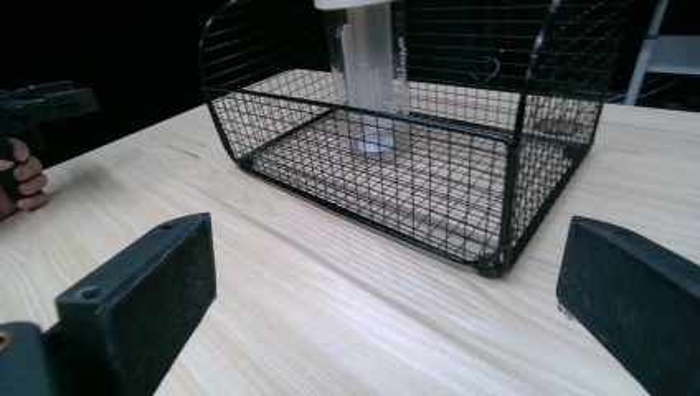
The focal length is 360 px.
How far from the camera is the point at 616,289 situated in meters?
0.07

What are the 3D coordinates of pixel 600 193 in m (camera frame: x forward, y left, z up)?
(0.297, -0.209, 0.003)

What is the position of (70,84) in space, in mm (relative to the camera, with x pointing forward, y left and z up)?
(409, 321, 130)

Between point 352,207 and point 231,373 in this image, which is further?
point 352,207

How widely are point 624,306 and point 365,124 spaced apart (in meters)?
0.30

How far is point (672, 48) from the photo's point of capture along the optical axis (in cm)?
150.0

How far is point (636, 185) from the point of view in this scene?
0.981 feet

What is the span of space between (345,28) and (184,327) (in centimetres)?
28.7

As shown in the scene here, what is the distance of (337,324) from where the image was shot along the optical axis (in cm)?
22.8

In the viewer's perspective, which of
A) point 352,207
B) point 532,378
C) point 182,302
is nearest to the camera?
point 182,302

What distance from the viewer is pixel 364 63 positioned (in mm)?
318

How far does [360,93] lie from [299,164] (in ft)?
0.37

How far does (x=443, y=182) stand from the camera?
0.34 metres

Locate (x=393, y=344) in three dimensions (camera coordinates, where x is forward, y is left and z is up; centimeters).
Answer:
(21.1, -2.6, -8.6)

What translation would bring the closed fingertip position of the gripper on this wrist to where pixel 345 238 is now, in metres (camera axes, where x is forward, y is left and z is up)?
(0.182, 0.012, -0.027)

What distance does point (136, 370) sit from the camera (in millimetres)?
61

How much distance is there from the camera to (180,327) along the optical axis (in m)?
0.08

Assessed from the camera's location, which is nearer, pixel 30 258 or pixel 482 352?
pixel 482 352

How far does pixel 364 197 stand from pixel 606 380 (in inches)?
8.39

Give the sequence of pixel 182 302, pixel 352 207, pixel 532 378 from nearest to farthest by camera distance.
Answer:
pixel 182 302 → pixel 532 378 → pixel 352 207

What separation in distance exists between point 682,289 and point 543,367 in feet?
0.50

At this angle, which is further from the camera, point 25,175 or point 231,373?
point 25,175

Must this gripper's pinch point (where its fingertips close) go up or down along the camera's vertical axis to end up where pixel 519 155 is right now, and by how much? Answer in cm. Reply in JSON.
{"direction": "up", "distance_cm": 2.8}

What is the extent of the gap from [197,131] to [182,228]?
1.708 feet

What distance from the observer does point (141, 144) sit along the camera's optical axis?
53.4 cm

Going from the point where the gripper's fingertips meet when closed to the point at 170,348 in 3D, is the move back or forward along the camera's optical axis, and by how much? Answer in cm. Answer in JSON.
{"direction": "back", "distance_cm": 4.0}

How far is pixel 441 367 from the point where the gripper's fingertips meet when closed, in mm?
127
